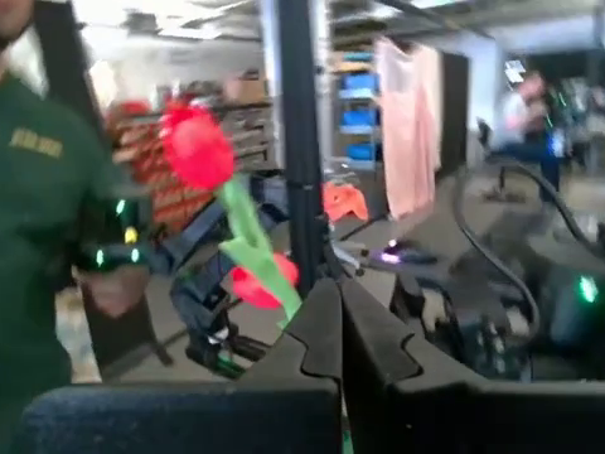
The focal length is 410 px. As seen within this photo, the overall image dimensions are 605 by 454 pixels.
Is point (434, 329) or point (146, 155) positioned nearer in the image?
point (434, 329)

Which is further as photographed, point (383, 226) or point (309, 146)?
point (383, 226)

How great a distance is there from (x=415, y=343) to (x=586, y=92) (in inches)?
176.31

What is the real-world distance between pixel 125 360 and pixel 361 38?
421.9 cm

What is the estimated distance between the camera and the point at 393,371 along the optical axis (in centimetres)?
6.2

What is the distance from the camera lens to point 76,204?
2.115ft

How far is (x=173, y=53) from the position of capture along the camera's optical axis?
4.050 m

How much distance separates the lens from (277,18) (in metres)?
0.407

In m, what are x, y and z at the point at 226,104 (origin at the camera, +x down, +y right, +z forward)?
(-1.147, -0.713, 3.800)

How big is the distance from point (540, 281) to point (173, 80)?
4.271 m

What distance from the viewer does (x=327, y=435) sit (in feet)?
0.113

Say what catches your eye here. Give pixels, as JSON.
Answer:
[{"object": "red flower", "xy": [199, 145]}]

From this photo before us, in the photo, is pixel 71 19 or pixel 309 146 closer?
pixel 309 146

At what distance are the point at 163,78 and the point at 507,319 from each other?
4256 millimetres

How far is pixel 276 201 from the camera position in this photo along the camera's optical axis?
0.516 meters

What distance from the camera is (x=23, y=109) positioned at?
0.581m

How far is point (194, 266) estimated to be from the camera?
2.198 feet

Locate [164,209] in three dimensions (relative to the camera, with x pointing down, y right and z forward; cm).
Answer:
(-14.3, -116.2, 341.2)
